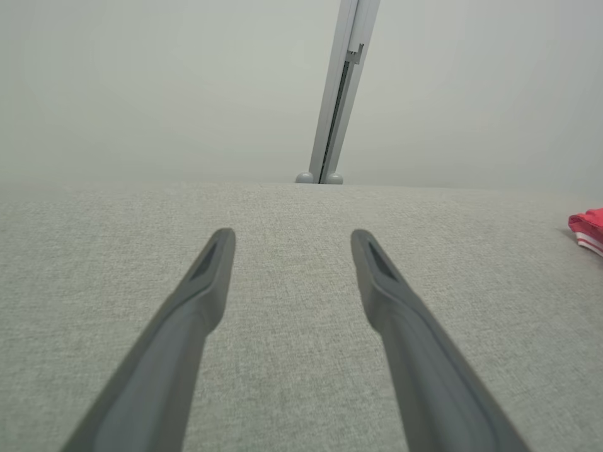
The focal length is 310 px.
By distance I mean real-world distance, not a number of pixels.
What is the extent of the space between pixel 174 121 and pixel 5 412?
525 millimetres

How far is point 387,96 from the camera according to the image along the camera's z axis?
61.7cm

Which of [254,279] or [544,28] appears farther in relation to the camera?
[544,28]

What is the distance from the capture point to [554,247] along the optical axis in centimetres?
31.1

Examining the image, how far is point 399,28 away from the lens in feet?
1.788

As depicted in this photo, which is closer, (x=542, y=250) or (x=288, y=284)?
(x=288, y=284)

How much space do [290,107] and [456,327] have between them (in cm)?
50.4

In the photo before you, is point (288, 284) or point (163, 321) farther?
point (288, 284)

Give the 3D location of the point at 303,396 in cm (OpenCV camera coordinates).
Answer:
(0.1, 8.5, 15.4)

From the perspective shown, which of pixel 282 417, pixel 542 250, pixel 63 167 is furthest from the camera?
pixel 63 167

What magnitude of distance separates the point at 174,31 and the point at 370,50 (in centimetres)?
34.3

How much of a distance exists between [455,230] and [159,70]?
0.518m

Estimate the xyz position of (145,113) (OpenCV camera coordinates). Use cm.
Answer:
(-28.2, -20.3, 54.5)

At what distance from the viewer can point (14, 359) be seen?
0.148 metres

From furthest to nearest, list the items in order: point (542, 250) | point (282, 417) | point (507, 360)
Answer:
point (542, 250) > point (507, 360) > point (282, 417)

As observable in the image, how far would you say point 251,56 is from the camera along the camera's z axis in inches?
20.68

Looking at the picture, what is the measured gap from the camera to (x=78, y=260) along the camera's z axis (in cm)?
20.9

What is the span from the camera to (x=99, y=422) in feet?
0.171

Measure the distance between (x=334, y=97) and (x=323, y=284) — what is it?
1.597 ft

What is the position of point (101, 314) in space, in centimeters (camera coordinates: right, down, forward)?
(-11.5, 5.1, 17.6)

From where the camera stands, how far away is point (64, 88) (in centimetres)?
49.7

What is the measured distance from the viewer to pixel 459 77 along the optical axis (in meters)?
0.620

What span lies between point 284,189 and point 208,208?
0.308 feet
